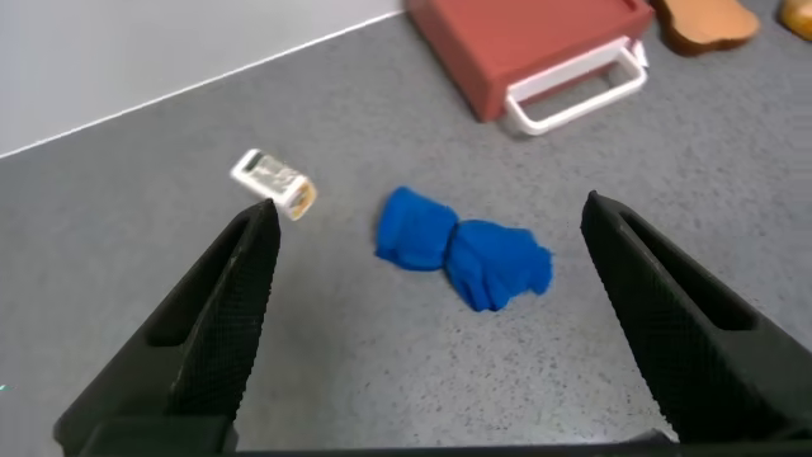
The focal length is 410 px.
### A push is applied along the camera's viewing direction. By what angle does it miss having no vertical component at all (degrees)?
68 degrees

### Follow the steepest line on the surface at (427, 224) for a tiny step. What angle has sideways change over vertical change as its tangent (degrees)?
88 degrees

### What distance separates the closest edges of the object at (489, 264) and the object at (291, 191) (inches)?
3.3 inches

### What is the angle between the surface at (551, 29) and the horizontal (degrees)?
4 degrees

